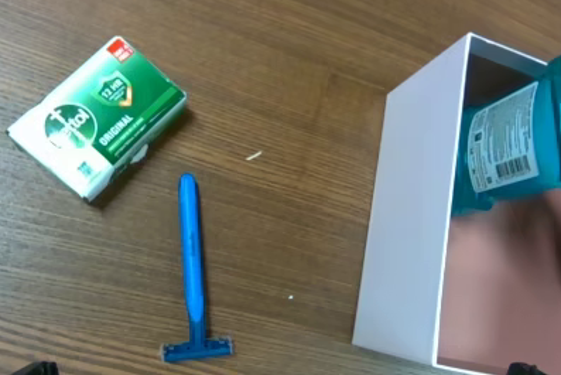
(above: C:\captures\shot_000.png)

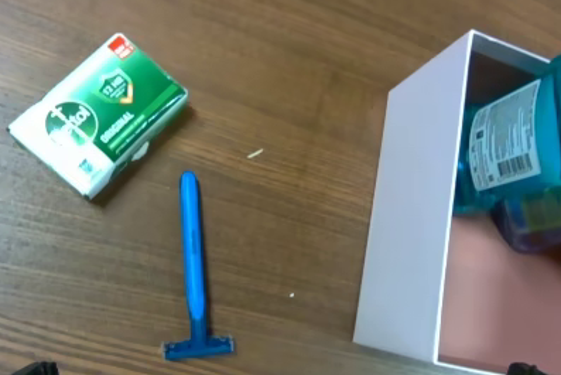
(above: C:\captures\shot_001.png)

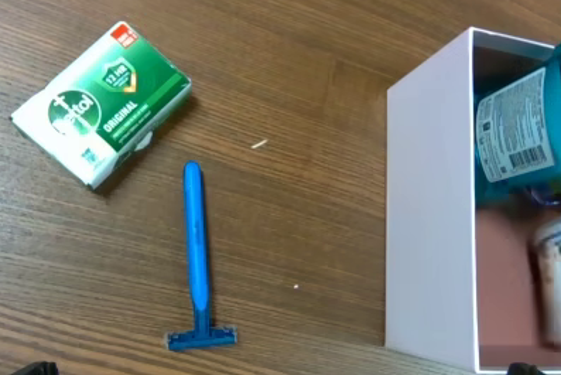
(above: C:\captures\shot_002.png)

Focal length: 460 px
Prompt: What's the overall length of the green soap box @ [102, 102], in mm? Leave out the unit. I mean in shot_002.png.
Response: 87

